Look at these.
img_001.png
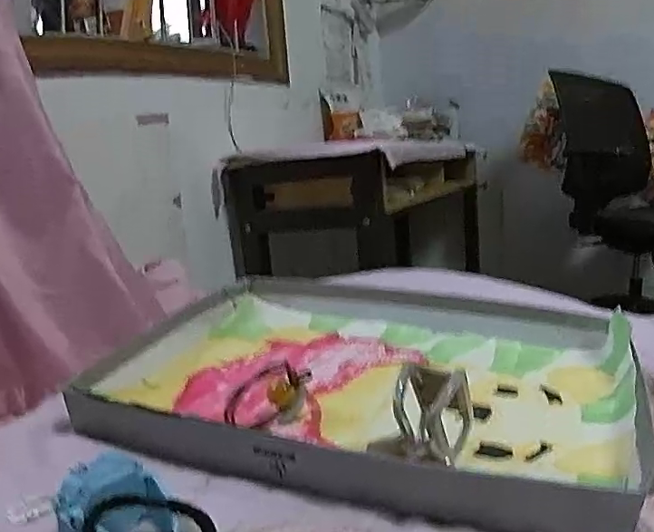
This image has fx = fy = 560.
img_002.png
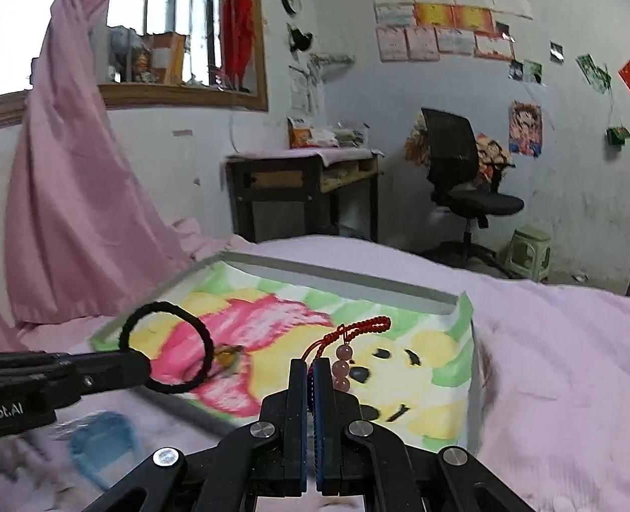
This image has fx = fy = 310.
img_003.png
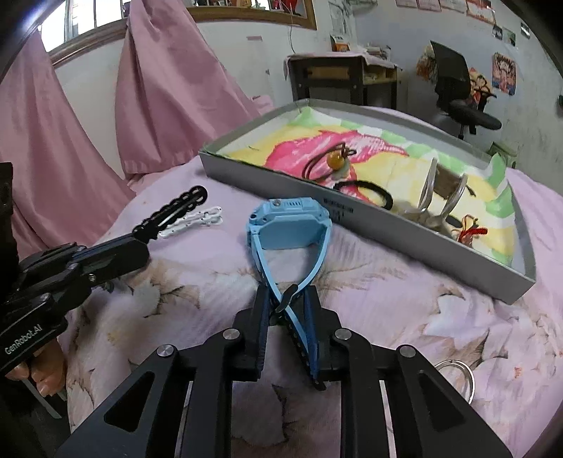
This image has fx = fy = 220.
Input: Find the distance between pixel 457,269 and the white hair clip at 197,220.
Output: 20.6cm
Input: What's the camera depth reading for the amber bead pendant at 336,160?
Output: 19.8cm
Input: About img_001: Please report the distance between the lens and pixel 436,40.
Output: 217.1cm
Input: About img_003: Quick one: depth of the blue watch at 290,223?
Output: 13.5cm
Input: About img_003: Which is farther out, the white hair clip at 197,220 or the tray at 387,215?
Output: the white hair clip
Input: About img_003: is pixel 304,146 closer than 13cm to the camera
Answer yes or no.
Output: no
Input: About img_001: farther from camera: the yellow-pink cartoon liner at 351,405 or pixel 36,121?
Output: pixel 36,121
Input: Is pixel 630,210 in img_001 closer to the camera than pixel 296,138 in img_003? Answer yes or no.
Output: no
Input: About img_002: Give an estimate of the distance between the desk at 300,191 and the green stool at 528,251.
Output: 149.6cm
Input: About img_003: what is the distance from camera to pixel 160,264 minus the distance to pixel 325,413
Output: 5.0cm
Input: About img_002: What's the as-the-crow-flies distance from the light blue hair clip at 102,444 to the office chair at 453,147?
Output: 190.8cm
